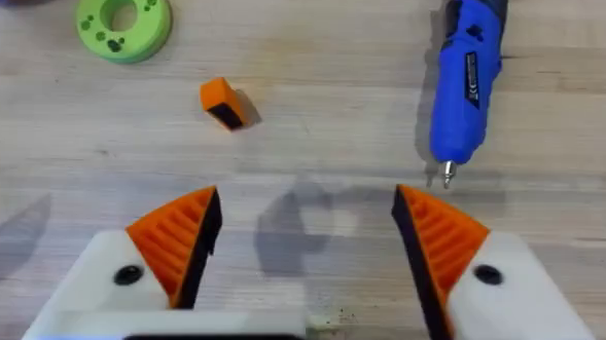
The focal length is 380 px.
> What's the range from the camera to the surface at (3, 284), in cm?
36.9 centimeters
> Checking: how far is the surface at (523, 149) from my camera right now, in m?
0.364 meters
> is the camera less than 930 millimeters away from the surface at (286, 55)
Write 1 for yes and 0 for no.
1
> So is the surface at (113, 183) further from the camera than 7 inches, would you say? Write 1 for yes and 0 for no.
1
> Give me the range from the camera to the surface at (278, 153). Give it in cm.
37.1 centimeters
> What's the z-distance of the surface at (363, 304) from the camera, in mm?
359 millimeters
